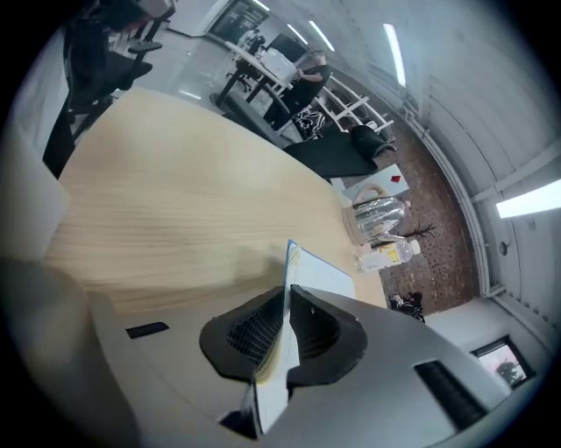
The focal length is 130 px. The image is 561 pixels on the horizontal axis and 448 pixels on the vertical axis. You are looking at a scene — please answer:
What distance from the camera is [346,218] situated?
0.45 m

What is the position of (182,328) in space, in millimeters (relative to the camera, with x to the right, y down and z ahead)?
(-80, 82, 70)

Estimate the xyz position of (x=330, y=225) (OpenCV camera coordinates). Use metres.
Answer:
(0.121, 0.007, 0.346)

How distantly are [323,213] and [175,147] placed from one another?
32.2cm

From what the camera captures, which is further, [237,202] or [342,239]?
[342,239]

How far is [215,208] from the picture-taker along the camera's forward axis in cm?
13.2

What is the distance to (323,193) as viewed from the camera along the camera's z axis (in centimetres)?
39.3

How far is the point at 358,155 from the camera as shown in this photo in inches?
22.32

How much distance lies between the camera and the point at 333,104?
8.885ft

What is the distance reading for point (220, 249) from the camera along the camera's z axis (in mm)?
121

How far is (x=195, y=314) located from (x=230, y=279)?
0.145 feet

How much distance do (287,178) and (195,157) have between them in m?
0.18

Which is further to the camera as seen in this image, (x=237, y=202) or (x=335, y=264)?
(x=335, y=264)

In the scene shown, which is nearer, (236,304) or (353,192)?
(236,304)

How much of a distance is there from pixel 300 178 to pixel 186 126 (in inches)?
9.93

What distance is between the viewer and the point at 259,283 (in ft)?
0.45

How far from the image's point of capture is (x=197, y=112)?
0.15 metres

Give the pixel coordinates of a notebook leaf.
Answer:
[320,276]
